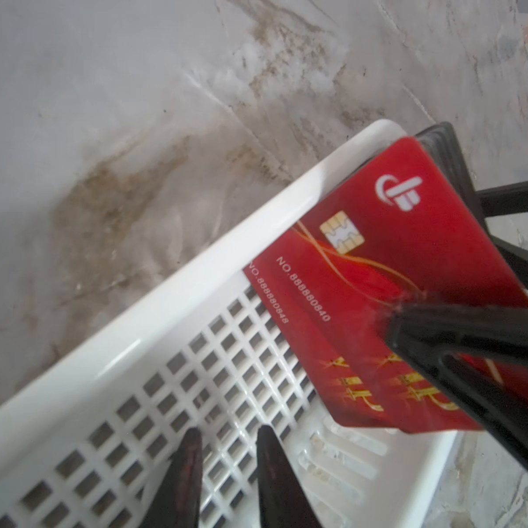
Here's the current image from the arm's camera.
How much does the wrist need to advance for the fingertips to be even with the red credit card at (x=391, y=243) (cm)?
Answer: 0.9 centimetres
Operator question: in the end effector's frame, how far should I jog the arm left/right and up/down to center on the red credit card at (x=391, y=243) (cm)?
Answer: right 4.1 centimetres; up 6.1 centimetres
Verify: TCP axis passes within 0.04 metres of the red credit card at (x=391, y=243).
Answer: no
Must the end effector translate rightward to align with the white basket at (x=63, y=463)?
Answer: no
